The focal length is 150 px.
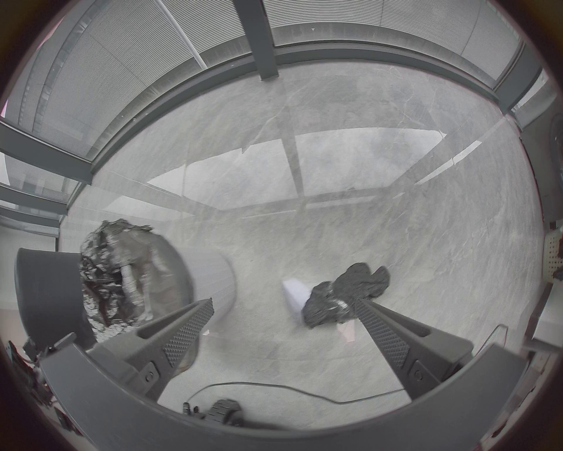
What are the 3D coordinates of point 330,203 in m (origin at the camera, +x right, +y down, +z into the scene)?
(0.107, -0.050, 0.318)

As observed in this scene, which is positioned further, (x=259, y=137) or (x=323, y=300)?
(x=259, y=137)

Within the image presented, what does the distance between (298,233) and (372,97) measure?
46.7 cm

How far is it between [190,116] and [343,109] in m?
0.539

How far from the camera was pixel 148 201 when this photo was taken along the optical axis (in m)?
0.429

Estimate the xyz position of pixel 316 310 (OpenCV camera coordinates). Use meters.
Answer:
(0.057, 0.135, 0.222)

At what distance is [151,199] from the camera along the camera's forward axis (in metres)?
0.427

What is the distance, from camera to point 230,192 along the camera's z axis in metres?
0.366

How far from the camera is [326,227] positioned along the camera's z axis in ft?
1.029

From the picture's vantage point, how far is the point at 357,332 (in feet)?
0.888

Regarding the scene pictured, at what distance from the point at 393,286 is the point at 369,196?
205 mm

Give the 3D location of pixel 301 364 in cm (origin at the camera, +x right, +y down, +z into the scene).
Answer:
(4.9, 32.8, 28.2)

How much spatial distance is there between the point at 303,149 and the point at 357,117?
18.3 cm

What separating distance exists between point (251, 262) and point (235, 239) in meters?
0.068

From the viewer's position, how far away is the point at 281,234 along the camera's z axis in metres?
0.330

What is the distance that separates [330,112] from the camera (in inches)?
13.51

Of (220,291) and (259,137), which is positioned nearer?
(220,291)

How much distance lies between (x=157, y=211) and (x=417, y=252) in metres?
0.733

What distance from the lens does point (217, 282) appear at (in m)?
0.255

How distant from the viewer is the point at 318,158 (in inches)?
13.15
